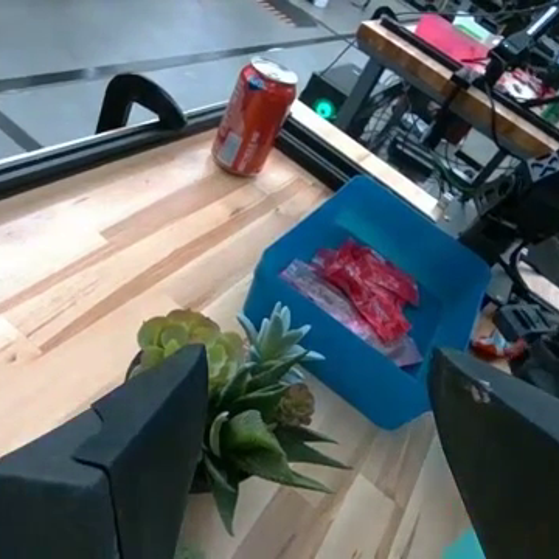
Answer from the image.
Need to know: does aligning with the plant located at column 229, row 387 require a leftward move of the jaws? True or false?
True
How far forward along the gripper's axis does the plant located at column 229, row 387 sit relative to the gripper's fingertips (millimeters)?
138 millimeters
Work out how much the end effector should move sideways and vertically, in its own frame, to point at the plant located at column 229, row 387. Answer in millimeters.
Left: 37 millimeters, then down: 89 millimeters
